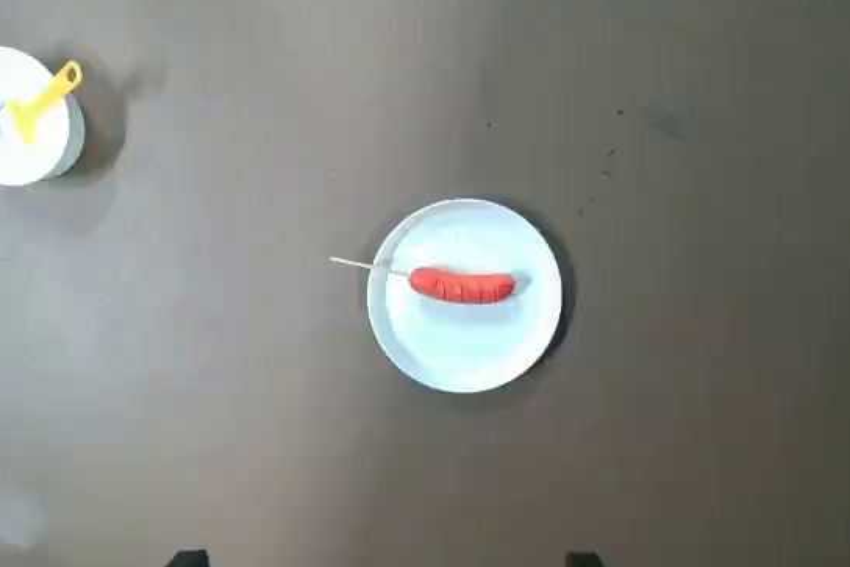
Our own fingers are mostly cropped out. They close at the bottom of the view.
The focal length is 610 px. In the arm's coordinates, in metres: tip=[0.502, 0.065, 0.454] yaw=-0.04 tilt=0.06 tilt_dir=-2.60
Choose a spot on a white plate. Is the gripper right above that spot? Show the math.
White plate: at (452, 347)
Spot straight below the gripper: (439, 335)
Gap right in the image ≈ 0.012 m
Gap up in the image ≈ -0.012 m
Image right, in the arm's axes = (cos(yaw), sin(yaw)) = (cos(-0.04), sin(-0.04)) = (0.999, -0.040)
Image up, in the arm's axes = (-sin(yaw), cos(yaw)) = (0.040, 0.999)
Move = gap right * image right + gap up * image up = 0.012 * (0.999, -0.040) + (-0.012) * (0.040, 0.999) = (0.012, -0.012) m
Target = tip + move = (0.502, 0.065) + (0.012, -0.012) = (0.514, 0.053) m
Length of the move = sqrt(0.012^2 + (-0.012)^2) = 0.017 m
Lined up (within 0.02 m)? 0.017 < 0.02, so yes
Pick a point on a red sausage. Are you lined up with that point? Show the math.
Red sausage: at (439, 285)
Spot straight below the gripper: (439, 335)
Gap right in the image ≈ 0.001 m
Gap up in the image ≈ 0.051 m
Image right, in the arm's axes = (cos(yaw), sin(yaw)) = (cos(-0.04), sin(-0.04)) = (0.999, -0.040)
Image up, in the arm's axes = (-sin(yaw), cos(yaw)) = (0.040, 0.999)
Move = gap right * image right + gap up * image up = 0.001 * (0.999, -0.040) + 0.051 * (0.040, 0.999) = (0.003, 0.051) m
Target = tip + move = (0.502, 0.065) + (0.003, 0.051) = (0.505, 0.116) m
Length of the move = sqrt(0.003^2 + 0.051^2) = 0.051 m
Lined up (within 0.02 m)? 0.051 >= 0.02, so no
